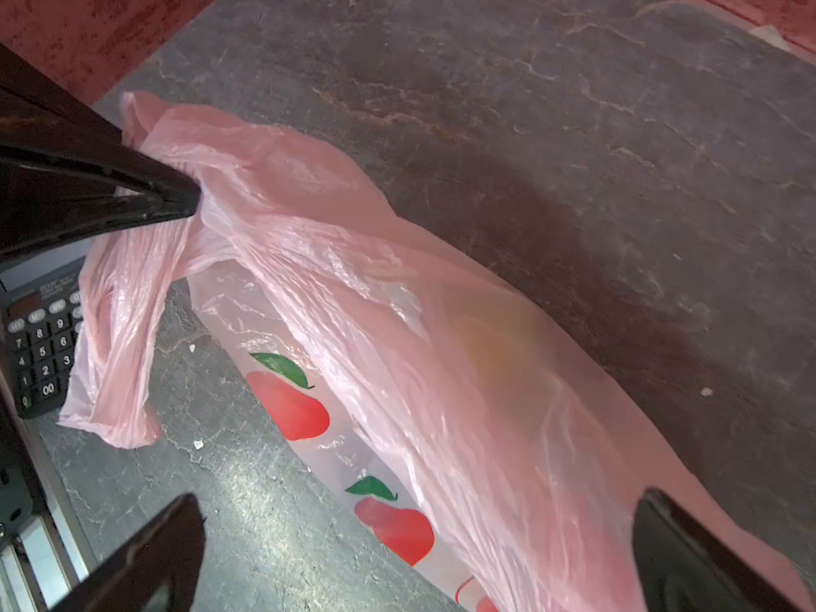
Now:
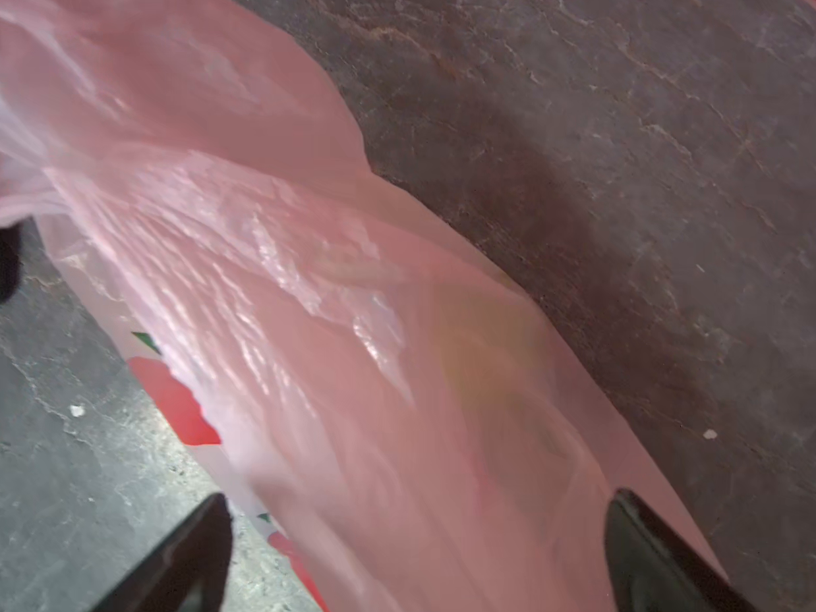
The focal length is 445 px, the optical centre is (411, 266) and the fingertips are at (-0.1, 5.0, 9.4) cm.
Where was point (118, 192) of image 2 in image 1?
[261, 242]
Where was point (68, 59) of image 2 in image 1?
[238, 179]
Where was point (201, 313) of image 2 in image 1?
[307, 299]
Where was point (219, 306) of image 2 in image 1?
[315, 295]
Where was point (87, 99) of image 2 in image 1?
[246, 196]
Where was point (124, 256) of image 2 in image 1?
[267, 275]
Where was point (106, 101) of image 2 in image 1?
[254, 196]
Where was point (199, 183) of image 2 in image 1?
[299, 233]
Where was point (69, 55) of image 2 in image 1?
[238, 177]
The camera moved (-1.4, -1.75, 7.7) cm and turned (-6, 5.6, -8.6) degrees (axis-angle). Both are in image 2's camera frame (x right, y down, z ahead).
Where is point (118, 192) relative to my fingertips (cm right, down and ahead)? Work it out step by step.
Match in image 1: (261, 242)
Lens distortion: small
Corrected for the turn = (261, 242) rotated by (6, -5.6, 8.6) degrees = (218, 166)
Shift in x = 218 - 118 = 100 px
Pixels from centre = 218 - 411 = -193 px
Depth = (focal length * move right - pixels from centre * move ahead) / shift = (445 * (-1.4) - (-193) * 7.7) / 100 = (-623 - (-1486.1)) / 100 = 863.1 / 100 = 8.6 cm
Right of the camera = (x - centre x) * depth / focal length = (118 - 411) * 8.6 / 445 = -5.7 cm
Down from the camera = (y - centre y) * depth / focal length = (192 - 266) * 8.6 / 445 = -1.4 cm
From the fingertips = (right, down, depth) - fingertips = (-5.7, -1.4, 8.6) - (-0.1, 5.0, 9.4) = (-5.6, -6.4, -0.8) cm
Would closing now pinch that exact spot? no
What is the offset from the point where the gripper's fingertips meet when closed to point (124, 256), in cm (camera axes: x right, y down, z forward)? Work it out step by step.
Match in image 1: (267, 275)
Lens distortion: small
Corrected for the turn = (267, 275) rotated by (6, -5.6, 8.6) degrees = (220, 202)
Shift in x = 220 - 124 = 96 px
Pixels from centre = 220 - 411 = -191 px
Depth = (focal length * move right - pixels from centre * move ahead) / shift = (445 * (-1.4) - (-191) * 7.7) / 96 = (-623 - (-1470.7)) / 96 = 847.7 / 96 = 8.8 cm
Right of the camera = (x - centre x) * depth / focal length = (124 - 411) * 8.8 / 445 = -5.7 cm
Down from the camera = (y - centre y) * depth / focal length = (256 - 266) * 8.8 / 445 = -0.2 cm
From the fingertips = (right, down, depth) - fingertips = (-5.7, -0.2, 8.8) - (-0.1, 5.0, 9.4) = (-5.6, -5.2, -0.6) cm
Would closing now pinch that exact spot? no
